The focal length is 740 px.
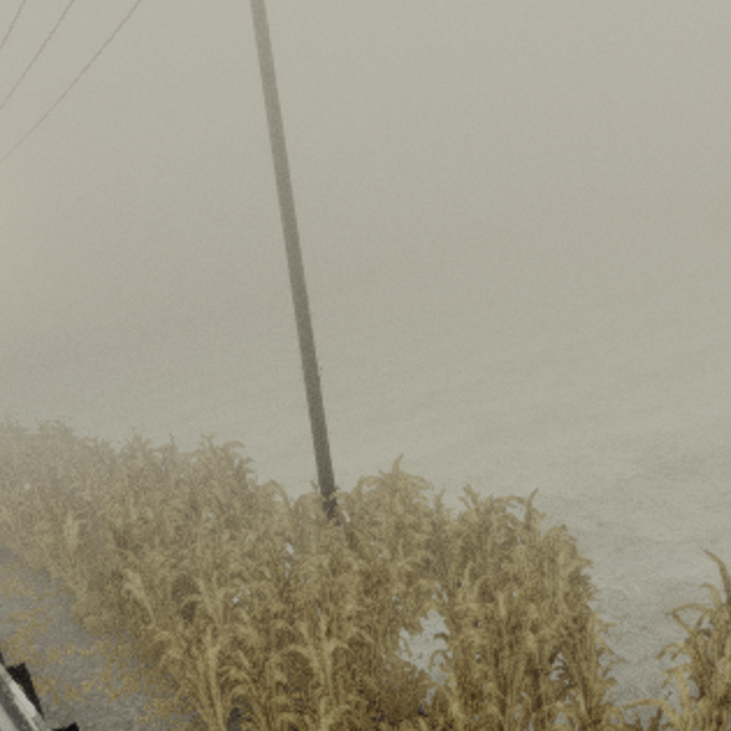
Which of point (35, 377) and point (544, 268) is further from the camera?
point (35, 377)

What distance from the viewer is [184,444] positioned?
26.5 m

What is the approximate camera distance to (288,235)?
42.2ft

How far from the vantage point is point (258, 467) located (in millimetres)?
21240

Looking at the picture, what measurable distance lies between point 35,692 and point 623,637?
8033 mm

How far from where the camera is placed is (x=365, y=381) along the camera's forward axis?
3191cm

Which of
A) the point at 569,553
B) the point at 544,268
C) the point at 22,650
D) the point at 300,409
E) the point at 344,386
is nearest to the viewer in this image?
the point at 569,553

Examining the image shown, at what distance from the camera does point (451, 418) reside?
22751 millimetres

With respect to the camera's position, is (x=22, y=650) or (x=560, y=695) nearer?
(x=560, y=695)

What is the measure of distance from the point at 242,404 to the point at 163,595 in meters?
22.2

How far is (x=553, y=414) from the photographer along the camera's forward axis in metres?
21.2

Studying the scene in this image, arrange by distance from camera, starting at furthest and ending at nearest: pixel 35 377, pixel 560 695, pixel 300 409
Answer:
pixel 35 377
pixel 300 409
pixel 560 695

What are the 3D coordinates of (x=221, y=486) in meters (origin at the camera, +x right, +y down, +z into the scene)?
(-3.24, 2.72, 15.98)

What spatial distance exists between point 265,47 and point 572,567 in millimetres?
9105

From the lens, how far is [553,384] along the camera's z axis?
2478 cm

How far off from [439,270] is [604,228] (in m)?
17.6

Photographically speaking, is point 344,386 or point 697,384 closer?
point 697,384

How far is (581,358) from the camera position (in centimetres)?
2785

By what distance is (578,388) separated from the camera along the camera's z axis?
23.6m

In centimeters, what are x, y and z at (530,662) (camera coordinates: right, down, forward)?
(167, 311, 768)
